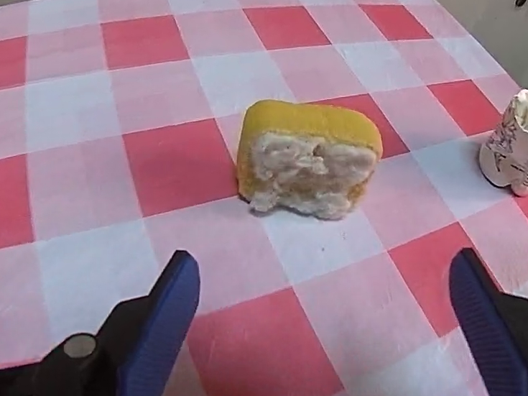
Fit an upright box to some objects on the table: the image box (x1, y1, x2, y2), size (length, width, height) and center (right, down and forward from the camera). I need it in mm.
yellow sponge: [236, 100, 382, 219], [62, 30, 55], [17, -14, 218] mm

